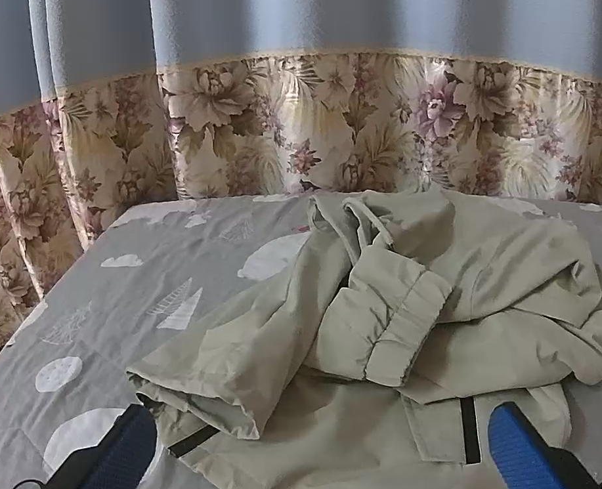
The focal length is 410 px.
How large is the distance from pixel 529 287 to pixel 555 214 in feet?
1.275

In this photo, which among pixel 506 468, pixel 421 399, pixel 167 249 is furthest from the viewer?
pixel 167 249

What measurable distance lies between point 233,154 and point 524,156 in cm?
56.7

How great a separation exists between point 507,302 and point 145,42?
74.4 cm

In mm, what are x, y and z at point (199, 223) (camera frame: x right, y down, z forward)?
(-159, -35, 630)

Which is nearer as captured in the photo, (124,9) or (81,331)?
(81,331)

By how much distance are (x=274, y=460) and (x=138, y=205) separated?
625 millimetres

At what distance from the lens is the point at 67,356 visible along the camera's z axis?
1.244 feet

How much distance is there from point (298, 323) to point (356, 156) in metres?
0.504

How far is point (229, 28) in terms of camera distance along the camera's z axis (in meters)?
0.642

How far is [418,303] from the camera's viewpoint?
30.1cm

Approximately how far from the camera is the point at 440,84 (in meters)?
0.634

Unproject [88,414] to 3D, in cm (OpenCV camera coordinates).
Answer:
(-19.7, 14.8, 31.0)

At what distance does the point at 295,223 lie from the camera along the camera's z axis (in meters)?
0.602

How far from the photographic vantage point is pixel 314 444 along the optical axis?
0.252 m

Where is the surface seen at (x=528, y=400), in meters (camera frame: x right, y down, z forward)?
(0.180, 0.119, 0.266)

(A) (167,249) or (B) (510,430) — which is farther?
(A) (167,249)

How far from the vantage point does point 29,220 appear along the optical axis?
757mm

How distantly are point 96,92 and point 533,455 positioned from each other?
0.774 m

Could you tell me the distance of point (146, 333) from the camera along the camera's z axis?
40.6 cm

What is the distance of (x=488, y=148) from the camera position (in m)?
0.741

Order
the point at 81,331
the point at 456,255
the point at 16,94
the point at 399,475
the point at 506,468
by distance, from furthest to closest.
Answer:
the point at 16,94
the point at 81,331
the point at 456,255
the point at 399,475
the point at 506,468
